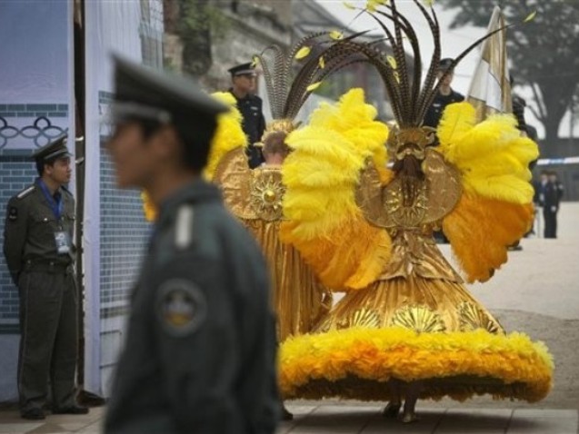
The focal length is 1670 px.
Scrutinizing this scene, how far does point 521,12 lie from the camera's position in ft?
163

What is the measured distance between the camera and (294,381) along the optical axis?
31.4 feet

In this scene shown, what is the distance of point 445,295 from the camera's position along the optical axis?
32.4 ft

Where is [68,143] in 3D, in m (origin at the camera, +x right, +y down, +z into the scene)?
(-1.49, -0.50, 11.27)

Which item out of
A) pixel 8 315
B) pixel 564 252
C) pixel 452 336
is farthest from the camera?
pixel 564 252

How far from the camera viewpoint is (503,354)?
946cm

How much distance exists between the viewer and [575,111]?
57860 millimetres

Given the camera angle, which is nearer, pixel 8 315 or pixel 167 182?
pixel 167 182

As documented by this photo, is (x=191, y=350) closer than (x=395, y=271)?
Yes

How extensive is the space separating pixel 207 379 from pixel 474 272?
21.9 ft

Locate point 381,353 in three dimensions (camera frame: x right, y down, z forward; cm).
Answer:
(51, 76, 931)

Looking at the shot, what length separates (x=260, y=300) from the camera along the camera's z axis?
3766 mm

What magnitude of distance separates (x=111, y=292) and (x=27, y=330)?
2.42 ft

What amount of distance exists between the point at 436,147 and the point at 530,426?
1775mm

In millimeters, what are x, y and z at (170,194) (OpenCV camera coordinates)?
(-270, -50, 3773)

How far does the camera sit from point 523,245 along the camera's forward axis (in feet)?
72.1

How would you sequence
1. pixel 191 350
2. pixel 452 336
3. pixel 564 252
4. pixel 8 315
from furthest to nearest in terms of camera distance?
1. pixel 564 252
2. pixel 8 315
3. pixel 452 336
4. pixel 191 350

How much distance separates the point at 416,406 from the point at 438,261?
1398 mm

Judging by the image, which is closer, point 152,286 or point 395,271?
point 152,286

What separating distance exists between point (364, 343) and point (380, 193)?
1133 mm

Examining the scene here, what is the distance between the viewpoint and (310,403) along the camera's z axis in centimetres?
1134

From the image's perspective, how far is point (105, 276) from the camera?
11.4m

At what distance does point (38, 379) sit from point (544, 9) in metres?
40.3
